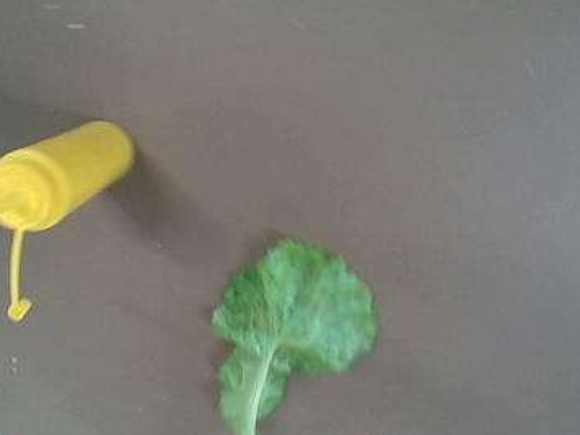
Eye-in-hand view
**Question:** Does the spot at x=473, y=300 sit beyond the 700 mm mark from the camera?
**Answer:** No.

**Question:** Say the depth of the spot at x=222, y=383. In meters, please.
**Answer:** Approx. 0.528 m.

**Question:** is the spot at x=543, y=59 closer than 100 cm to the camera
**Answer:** Yes.

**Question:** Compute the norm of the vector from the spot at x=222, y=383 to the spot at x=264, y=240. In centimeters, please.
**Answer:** Approx. 13.3 cm.

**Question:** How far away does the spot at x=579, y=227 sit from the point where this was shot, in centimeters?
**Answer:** Approx. 46.5 cm.

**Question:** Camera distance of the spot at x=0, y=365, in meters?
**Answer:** Approx. 0.546 m.

